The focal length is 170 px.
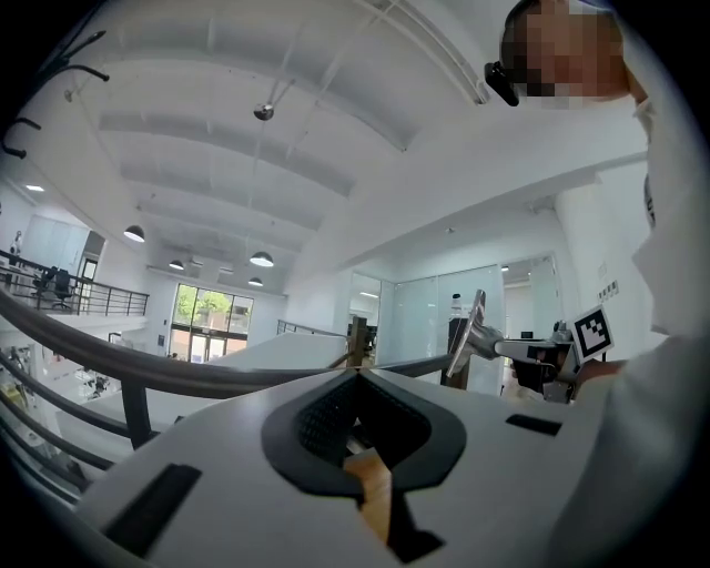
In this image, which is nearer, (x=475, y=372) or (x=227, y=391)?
(x=227, y=391)

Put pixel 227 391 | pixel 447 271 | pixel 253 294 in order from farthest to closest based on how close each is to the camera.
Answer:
pixel 253 294 > pixel 447 271 > pixel 227 391

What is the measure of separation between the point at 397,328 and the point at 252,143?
4843 mm

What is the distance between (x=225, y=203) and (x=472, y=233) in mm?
5362

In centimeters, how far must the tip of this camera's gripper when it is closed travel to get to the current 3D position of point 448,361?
109.5

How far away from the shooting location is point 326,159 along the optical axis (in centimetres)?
242.8

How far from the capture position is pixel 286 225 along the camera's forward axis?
407.9 cm

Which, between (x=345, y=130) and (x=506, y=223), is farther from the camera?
(x=506, y=223)

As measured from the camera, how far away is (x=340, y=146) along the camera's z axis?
86.21 inches

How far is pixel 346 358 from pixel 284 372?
195.7cm

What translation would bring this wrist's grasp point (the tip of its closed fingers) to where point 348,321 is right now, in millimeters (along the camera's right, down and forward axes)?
(-165, 710, 3374)

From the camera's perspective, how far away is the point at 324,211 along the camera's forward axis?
3747mm

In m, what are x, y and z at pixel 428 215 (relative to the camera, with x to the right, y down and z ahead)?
(0.714, -0.686, 1.507)

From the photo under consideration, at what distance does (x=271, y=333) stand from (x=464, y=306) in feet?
21.073

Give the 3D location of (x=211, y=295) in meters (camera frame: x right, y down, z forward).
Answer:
(-5.534, 0.401, 5.219)

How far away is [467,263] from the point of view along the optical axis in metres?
2.837

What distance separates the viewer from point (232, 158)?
2169 millimetres

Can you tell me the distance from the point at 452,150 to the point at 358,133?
1.281 m

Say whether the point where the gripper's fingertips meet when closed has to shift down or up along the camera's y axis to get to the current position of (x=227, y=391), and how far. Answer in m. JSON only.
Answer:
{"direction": "down", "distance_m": 0.212}

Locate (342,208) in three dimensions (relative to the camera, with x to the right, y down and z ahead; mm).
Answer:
(-290, -1594, 3261)

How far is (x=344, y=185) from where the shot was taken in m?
3.024

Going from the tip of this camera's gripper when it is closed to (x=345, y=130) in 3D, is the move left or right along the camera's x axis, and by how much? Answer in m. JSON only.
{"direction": "left", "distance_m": 0.162}

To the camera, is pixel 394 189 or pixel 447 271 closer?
pixel 394 189

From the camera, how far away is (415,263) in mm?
3805

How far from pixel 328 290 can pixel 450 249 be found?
8.905ft

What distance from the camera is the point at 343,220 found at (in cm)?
308.3

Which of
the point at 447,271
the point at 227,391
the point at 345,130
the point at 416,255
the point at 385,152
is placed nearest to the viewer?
the point at 227,391
